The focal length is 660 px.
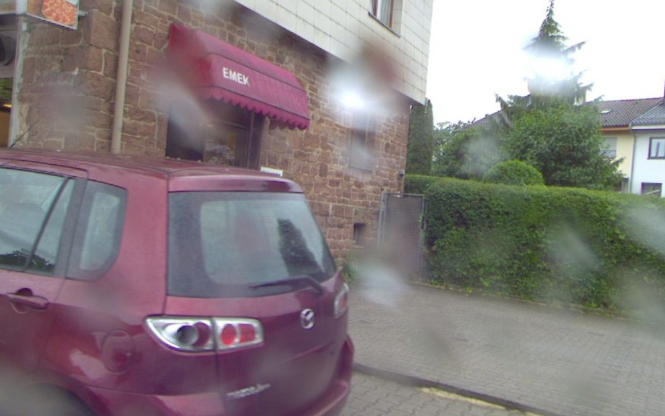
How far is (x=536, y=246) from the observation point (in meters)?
12.2

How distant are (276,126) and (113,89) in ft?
10.4

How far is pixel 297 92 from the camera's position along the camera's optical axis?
9.49 m

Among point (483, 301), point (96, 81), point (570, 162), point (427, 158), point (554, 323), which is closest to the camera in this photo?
point (96, 81)

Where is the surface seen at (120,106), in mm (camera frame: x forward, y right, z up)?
(7334, -2364, 1094)

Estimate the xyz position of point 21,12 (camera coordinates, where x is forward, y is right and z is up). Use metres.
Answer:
(6.52, -3.08, 1.86)

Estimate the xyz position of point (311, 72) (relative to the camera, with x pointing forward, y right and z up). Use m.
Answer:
(11.20, -0.37, 2.21)

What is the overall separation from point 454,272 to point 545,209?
204 centimetres

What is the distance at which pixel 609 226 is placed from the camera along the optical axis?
38.2ft

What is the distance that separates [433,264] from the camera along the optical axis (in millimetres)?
13071

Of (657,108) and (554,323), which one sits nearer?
(554,323)

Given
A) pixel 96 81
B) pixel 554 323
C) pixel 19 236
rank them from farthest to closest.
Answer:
1. pixel 554 323
2. pixel 96 81
3. pixel 19 236

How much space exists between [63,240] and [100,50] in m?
4.92

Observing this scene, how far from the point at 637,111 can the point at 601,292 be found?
3575 cm

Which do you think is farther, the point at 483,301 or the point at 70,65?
the point at 483,301

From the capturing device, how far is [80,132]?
7068mm

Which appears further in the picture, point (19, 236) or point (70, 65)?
point (70, 65)

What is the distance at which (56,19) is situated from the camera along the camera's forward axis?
6796mm

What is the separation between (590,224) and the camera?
1177 cm

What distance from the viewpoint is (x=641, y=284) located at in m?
11.4

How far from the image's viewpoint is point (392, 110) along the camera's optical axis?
14289 millimetres

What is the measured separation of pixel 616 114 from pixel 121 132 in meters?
42.2

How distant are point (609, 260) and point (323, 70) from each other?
5.95 m
